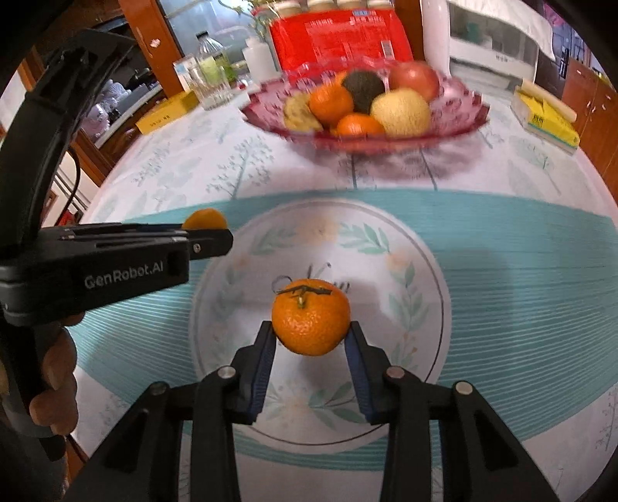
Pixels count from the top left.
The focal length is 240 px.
### Measuring how far the red apple located at x=415, y=75 is from the tangerine located at x=309, y=311, with the tape's end hooked on the red apple located at x=415, y=75, which way does the tape run across the photo: right or left? Answer in JSON.
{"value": "left"}

### Pulling a string tight with the tangerine located at x=309, y=311 as the anchor and the red apple located at x=415, y=75 as the far end, which way does it stretch in the image, left or right? Answer in JSON.
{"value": "right"}

### Is `depth(the tangerine located at x=309, y=311) - depth(the dark avocado located at x=363, y=84)` negative or positive? Answer in JSON.
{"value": "negative"}

